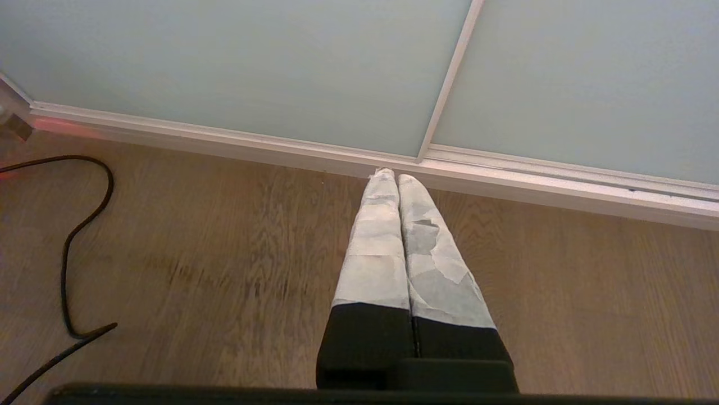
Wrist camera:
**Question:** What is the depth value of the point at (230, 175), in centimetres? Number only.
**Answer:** 79.8

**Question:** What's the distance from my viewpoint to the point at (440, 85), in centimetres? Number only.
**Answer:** 56.0

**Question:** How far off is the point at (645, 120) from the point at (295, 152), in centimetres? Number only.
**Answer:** 63.4

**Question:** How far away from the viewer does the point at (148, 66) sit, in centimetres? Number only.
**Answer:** 61.6

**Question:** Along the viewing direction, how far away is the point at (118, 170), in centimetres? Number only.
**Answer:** 78.6

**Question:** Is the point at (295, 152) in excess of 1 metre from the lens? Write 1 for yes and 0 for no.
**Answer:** 0

